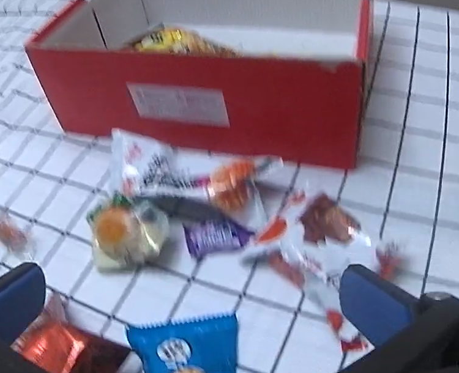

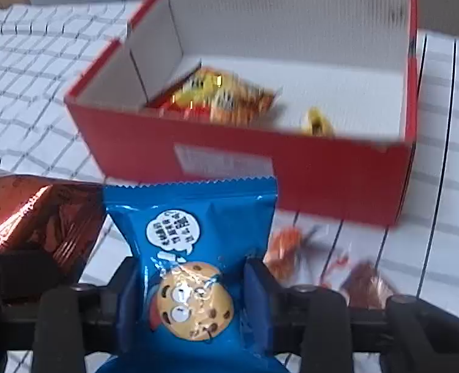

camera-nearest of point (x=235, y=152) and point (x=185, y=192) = point (x=185, y=192)
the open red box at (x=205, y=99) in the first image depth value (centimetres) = 33.3
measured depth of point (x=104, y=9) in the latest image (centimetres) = 68.0
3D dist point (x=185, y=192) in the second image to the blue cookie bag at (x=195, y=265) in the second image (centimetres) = 2.5
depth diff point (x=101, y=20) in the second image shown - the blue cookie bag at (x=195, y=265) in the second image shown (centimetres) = 52.6
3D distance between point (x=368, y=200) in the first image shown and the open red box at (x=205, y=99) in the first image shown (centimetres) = 14.3
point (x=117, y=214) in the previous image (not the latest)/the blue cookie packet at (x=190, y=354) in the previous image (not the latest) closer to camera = blue cookie packet at (x=190, y=354) in the previous image (not the latest)
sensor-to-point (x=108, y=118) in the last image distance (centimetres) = 35.2
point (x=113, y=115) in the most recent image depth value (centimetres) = 34.4
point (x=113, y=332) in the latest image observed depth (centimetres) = 9.3
